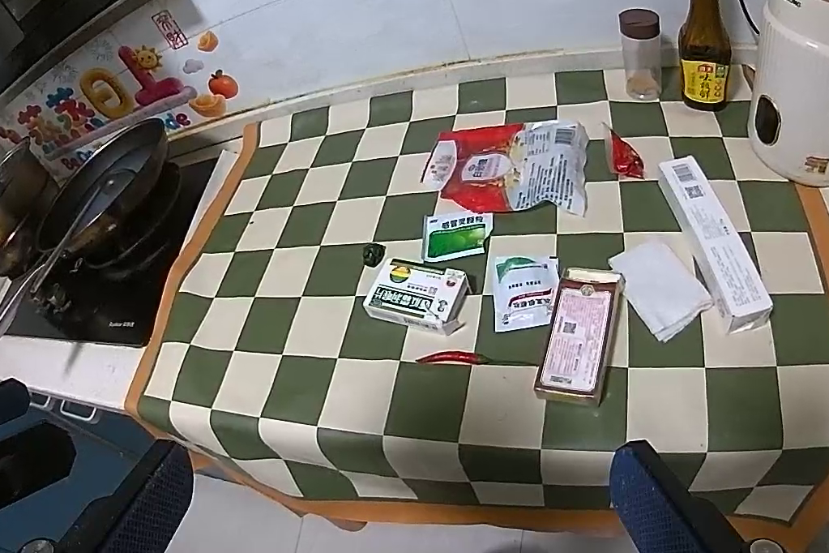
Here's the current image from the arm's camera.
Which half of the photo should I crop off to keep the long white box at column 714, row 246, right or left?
Left
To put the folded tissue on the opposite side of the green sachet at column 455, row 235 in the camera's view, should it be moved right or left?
Left
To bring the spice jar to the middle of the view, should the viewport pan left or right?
Right
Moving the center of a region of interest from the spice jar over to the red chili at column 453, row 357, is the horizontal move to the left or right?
Left
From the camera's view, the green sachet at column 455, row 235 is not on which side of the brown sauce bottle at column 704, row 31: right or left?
Right
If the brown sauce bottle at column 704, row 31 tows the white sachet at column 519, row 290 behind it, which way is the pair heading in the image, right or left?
Right
